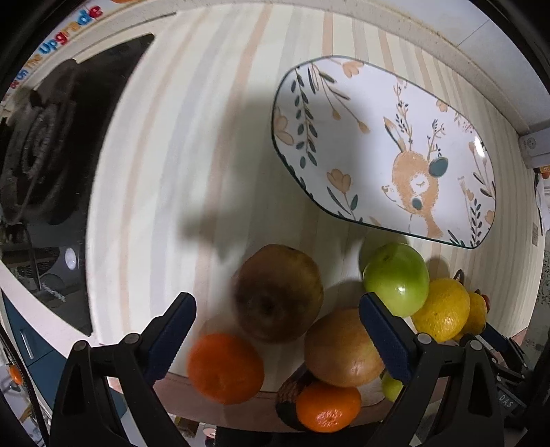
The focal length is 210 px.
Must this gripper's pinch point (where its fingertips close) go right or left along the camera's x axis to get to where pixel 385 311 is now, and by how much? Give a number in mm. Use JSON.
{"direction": "right", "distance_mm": 52}

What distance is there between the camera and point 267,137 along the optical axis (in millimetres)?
166

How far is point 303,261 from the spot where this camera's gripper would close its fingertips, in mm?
24

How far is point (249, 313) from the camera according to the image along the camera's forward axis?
119 mm

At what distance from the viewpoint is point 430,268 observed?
178 millimetres

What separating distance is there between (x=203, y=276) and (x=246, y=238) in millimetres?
50

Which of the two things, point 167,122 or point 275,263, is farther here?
point 167,122

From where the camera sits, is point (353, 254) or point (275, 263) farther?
point (353, 254)

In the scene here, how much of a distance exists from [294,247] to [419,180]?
0.140 metres

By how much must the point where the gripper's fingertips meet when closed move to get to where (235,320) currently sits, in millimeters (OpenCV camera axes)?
(-35, 41, 40)

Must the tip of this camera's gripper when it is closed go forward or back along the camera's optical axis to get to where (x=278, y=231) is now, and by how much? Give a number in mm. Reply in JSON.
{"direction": "forward", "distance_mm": 39}

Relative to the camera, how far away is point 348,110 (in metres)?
0.160

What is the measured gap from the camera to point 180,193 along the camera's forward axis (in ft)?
0.540

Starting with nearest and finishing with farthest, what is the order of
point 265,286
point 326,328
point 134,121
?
point 265,286 → point 326,328 → point 134,121

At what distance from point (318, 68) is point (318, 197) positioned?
123 millimetres

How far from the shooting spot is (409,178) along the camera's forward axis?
16.6 cm

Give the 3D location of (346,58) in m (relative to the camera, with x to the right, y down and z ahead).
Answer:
(0.066, -0.165, 0.139)

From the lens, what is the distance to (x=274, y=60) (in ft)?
0.535

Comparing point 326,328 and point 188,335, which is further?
point 188,335

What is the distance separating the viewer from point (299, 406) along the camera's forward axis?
14.7cm

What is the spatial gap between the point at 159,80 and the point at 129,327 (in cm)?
26.7

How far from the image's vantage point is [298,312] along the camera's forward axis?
4.62 inches

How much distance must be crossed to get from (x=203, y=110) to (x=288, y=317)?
18.4cm

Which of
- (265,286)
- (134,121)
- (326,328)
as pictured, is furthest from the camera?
(134,121)

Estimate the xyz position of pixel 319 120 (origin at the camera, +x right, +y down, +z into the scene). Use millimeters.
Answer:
(37, -96, 159)

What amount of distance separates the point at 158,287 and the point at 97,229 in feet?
0.313

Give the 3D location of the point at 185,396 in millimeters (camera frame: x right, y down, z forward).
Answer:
(-104, 187, 171)
